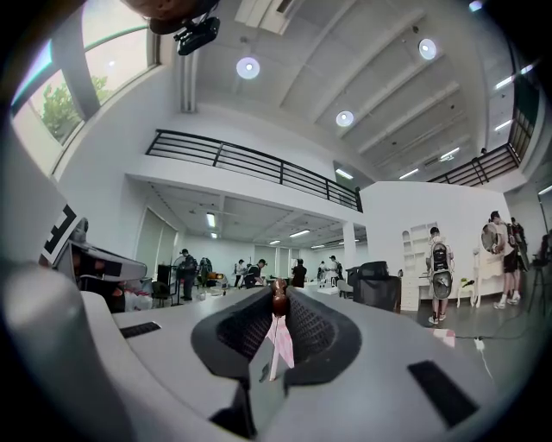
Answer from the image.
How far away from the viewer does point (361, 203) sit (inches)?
About 173.4 in.
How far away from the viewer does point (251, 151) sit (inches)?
About 116.8 in.
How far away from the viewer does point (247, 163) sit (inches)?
About 113.6 in.
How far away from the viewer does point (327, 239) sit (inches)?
About 286.5 in.
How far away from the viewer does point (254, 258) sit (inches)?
About 297.9 in.
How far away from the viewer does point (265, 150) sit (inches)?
About 134.7 in.
